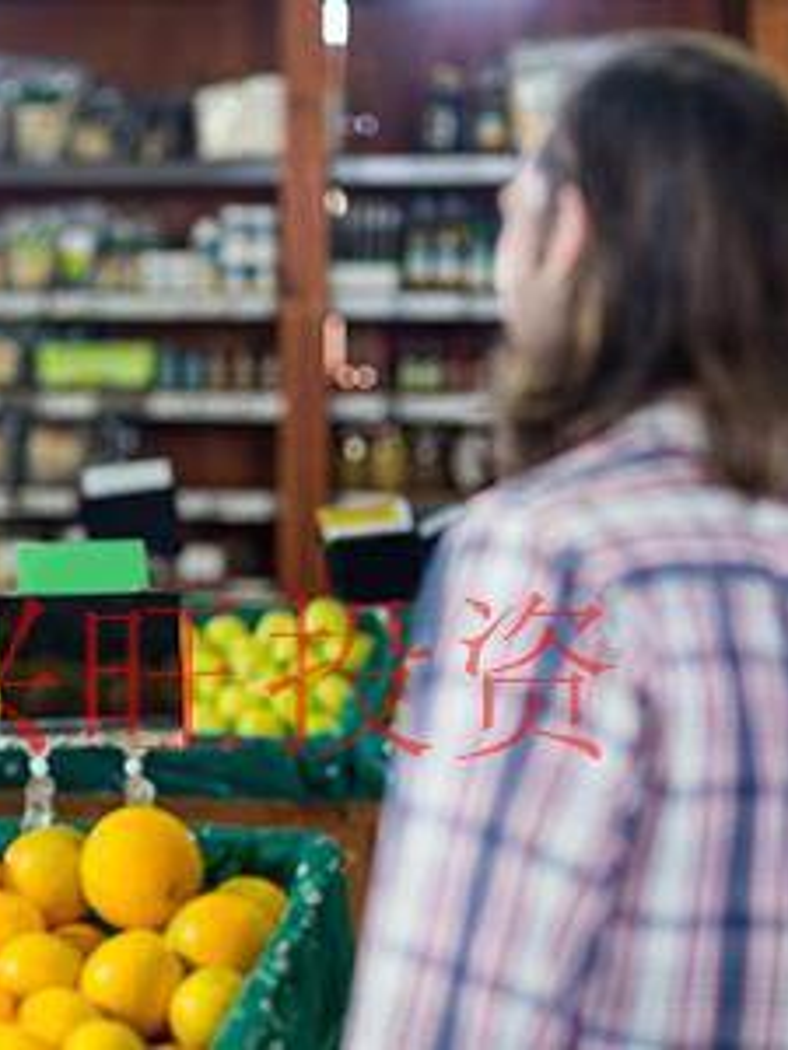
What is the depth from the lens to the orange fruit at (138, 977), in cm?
198.4
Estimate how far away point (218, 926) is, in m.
2.031
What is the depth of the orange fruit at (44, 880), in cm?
215.0
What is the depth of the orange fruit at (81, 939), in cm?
212.0
